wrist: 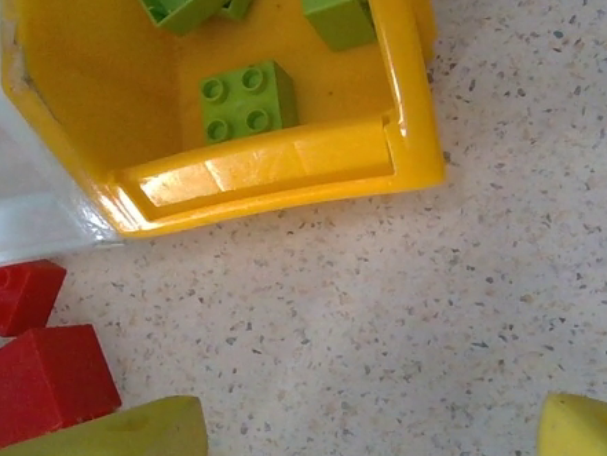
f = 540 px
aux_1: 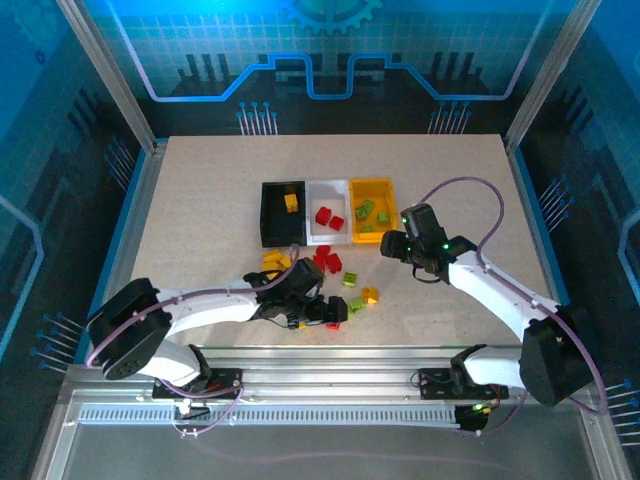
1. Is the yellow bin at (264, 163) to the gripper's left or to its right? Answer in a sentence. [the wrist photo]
That's left.
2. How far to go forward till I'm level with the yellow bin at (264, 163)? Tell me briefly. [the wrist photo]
9.5 cm ahead.
